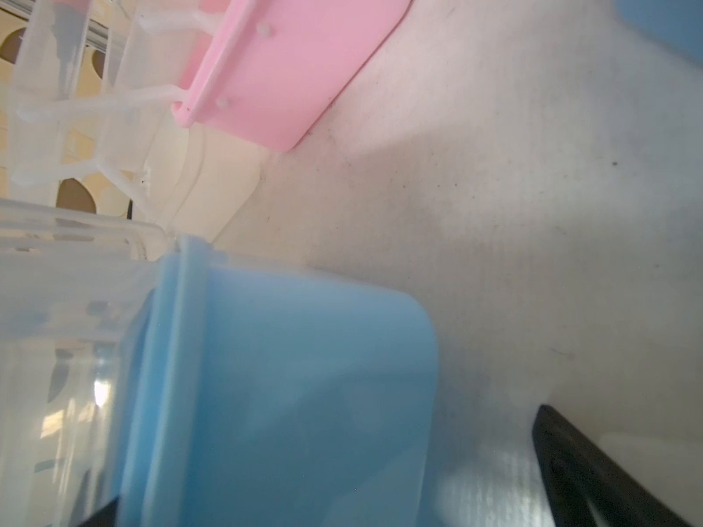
Work out how far point (114, 102) is from the camera's viewpoint.
(A) 636 mm
(B) 335 mm
(C) 177 mm
(D) 1208 mm
C

So is point (660, 437) further from the camera than 200 mm, would you say?
(A) Yes
(B) No
B

Now find how far point (660, 437) is from point (654, 261).
(A) 119 mm
(B) 44 mm
(C) 73 mm
B

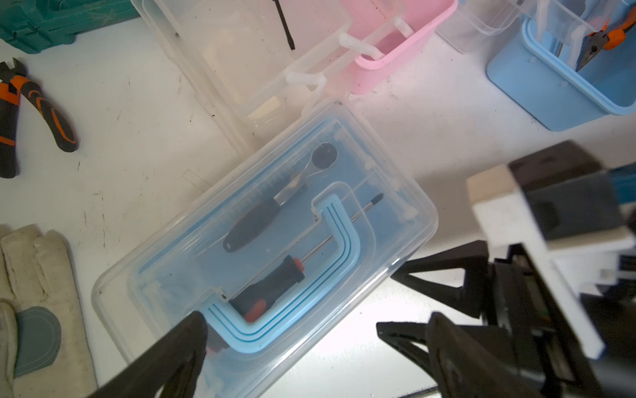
Work out how far point (101, 378) is from the camera's viewpoint.
(A) 56 mm
(B) 585 mm
(C) 122 mm
(D) 267 mm
D

So is point (484, 134) further from the camera than 500 mm, would you say?
(A) Yes
(B) No
B

Now find how far point (108, 212) is from point (398, 54).
(A) 609 mm
(B) 899 mm
(C) 412 mm
C

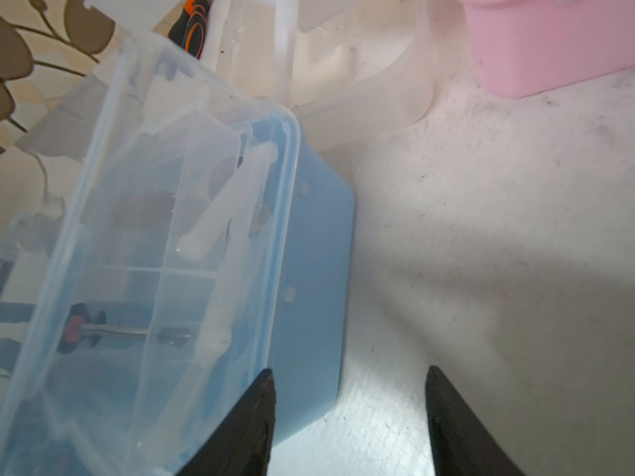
Work out how far point (468, 73) is from the camera's viewpoint.
(A) 224 mm
(B) 340 mm
(C) 98 mm
(D) 148 mm
D

So is point (598, 256) further from the camera than 200 mm, would you say?
(A) No
(B) Yes
A

Now find how far point (598, 256) is from point (468, 73).
(A) 111 mm
(B) 64 mm
A

